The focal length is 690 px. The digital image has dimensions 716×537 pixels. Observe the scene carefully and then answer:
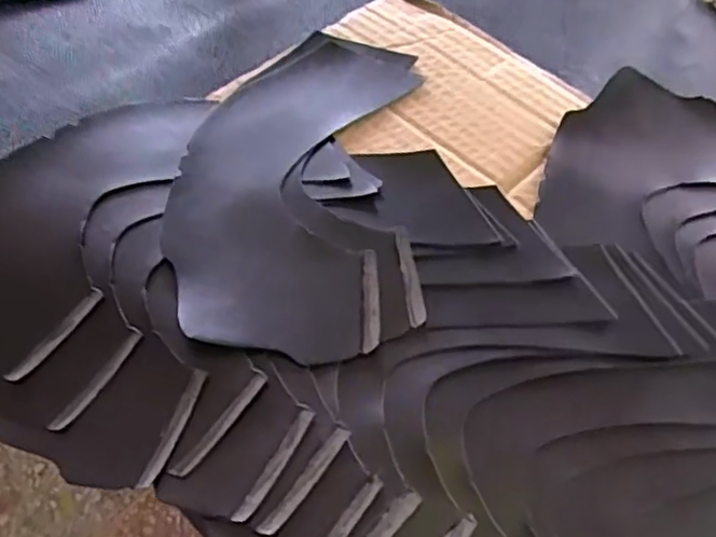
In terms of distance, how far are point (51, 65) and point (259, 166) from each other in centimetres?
13.6

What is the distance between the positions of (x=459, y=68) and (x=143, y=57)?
0.173 m

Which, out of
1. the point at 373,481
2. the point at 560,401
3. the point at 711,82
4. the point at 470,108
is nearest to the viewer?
the point at 373,481

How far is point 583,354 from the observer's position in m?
0.288

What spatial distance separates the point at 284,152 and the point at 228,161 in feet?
0.090

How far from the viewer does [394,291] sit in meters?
0.294

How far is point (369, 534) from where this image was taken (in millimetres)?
238

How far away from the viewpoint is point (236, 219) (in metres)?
0.304

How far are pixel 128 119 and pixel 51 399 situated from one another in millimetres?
147

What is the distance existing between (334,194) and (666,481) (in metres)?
0.178

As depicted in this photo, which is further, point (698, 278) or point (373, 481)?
point (698, 278)

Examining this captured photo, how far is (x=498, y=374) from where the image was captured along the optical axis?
281 mm

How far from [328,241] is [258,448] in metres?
0.097

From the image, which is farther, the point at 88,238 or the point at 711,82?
the point at 711,82

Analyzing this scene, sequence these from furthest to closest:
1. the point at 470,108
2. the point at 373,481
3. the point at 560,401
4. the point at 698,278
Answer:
the point at 470,108 → the point at 698,278 → the point at 560,401 → the point at 373,481

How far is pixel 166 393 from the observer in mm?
259

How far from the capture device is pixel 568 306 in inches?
11.88

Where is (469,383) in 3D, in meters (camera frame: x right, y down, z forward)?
(0.044, 0.045, 0.277)

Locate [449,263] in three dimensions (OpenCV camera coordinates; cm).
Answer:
(4.0, -0.2, 30.8)

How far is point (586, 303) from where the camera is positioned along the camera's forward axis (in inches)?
11.89

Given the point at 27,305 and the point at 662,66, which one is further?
the point at 662,66

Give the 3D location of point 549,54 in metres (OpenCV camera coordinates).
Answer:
(0.112, -0.126, 0.416)

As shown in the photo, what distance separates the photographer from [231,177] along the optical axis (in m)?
0.318
